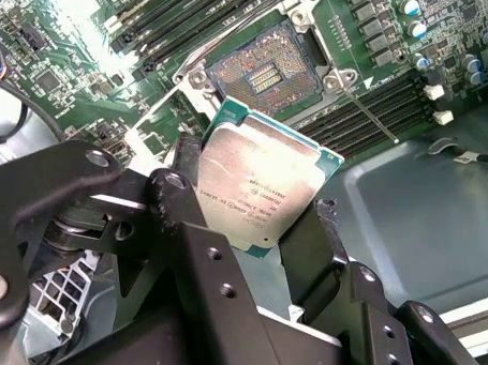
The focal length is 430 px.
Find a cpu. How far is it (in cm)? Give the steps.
Position in the image: (265, 197)
Opposite edges: (200, 153), (304, 209)
Size in pixels = √((304 − 200)² + (209 − 153)²) = 118 px
True size ≈ 4.2 cm
Distance = focal length × true size / size in pixels = 430 × 4.2 / 118 = 15.3 cm
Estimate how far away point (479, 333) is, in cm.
18.6
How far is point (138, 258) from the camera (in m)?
0.112
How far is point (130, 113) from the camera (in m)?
0.290
